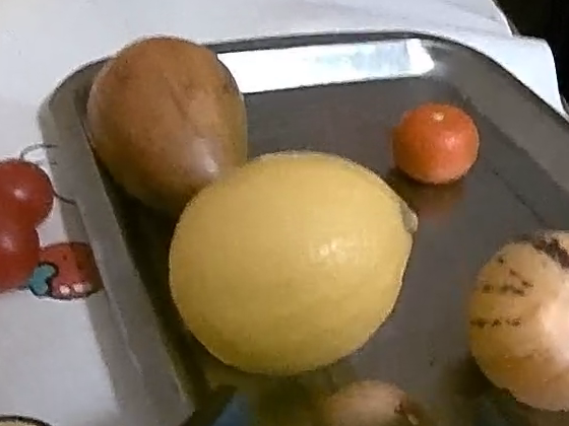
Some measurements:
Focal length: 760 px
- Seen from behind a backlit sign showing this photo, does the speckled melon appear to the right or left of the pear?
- left
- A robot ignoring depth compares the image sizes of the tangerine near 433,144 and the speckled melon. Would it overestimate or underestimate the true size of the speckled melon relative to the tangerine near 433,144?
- overestimate
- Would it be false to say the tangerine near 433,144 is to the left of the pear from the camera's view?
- yes
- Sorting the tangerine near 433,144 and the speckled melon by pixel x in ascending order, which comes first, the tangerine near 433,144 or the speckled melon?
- the tangerine
